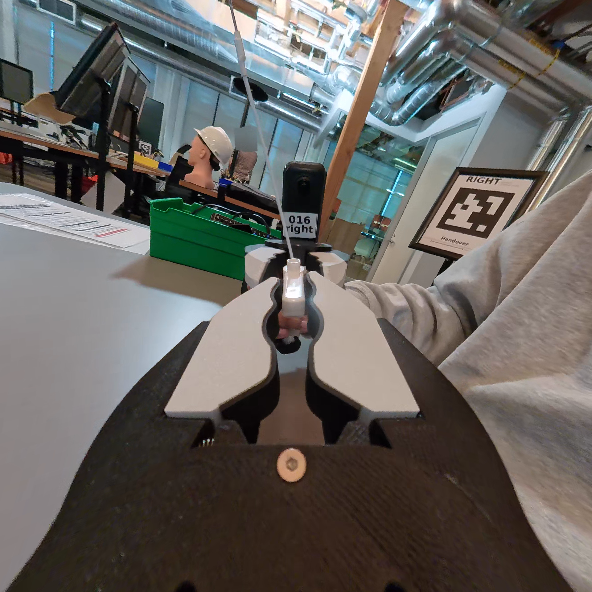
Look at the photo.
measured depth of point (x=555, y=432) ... 205 mm
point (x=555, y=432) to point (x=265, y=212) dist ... 1668 mm
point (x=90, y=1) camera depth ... 3986 mm
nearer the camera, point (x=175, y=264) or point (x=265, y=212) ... Point (x=175, y=264)
